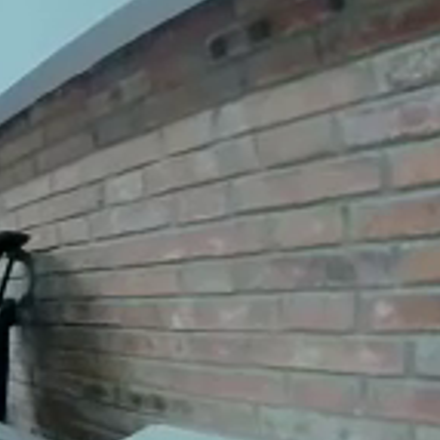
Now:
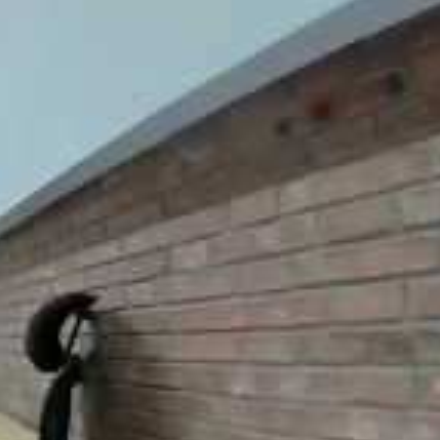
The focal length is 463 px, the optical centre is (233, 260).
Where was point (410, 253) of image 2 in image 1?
[352, 175]
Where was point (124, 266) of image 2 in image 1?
[56, 202]
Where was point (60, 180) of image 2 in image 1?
out of view
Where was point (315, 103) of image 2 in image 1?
[253, 21]
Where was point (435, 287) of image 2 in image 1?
[377, 209]
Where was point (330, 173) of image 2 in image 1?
[269, 94]
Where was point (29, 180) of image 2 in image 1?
out of view
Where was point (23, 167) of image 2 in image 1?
out of view
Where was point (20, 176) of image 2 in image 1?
out of view
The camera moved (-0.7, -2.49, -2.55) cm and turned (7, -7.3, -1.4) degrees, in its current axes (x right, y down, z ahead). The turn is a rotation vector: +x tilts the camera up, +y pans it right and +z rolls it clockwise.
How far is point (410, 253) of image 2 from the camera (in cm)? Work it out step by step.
In image 1: (352, 175)
Lens distortion: too large to triangulate
Depth by eye: about 58.0 cm
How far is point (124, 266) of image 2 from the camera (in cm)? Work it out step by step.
In image 1: (56, 202)
Lens distortion: too large to triangulate
Depth by eye: about 103.7 cm
